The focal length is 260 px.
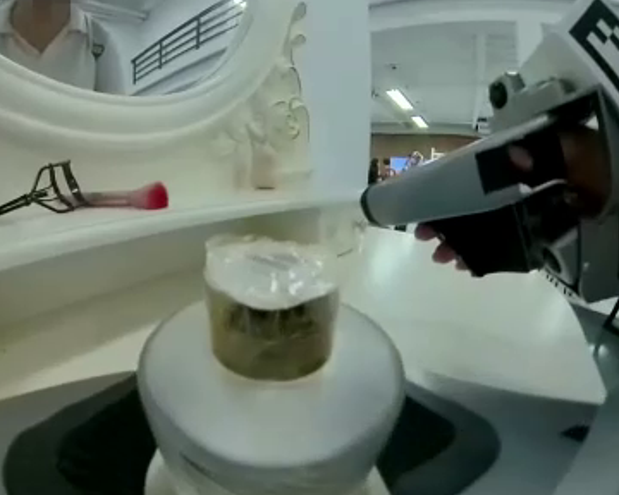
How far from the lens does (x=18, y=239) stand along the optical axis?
0.07m

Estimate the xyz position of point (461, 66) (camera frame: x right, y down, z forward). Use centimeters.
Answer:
(179.4, -198.2, 245.5)

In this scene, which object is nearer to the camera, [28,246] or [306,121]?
[28,246]

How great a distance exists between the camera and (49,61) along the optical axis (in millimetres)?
331

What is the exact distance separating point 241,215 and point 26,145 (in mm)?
179

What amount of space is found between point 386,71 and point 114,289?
384.5cm

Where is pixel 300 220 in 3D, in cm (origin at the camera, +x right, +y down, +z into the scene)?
(-1.1, -3.2, 30.8)

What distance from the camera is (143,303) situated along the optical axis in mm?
202

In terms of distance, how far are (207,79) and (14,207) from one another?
0.808ft

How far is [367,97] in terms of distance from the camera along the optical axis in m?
0.71

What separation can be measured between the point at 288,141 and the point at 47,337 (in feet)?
1.24

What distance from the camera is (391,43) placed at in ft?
7.22

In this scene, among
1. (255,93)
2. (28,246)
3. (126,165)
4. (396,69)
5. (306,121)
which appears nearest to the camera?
(28,246)

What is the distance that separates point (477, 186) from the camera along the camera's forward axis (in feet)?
0.38

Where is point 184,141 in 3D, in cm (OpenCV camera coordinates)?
(-12.7, -11.2, 23.7)

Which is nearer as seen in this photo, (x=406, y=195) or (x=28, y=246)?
(x=28, y=246)

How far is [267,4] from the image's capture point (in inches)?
11.51

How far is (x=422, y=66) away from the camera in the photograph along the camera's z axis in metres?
2.66

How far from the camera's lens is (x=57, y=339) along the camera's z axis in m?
0.13

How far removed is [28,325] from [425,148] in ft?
15.85

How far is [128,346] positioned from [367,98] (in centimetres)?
81.5

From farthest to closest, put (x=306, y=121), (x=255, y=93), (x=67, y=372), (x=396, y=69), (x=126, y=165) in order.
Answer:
(x=396, y=69) > (x=306, y=121) > (x=255, y=93) > (x=126, y=165) > (x=67, y=372)

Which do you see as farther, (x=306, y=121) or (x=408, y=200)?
(x=306, y=121)
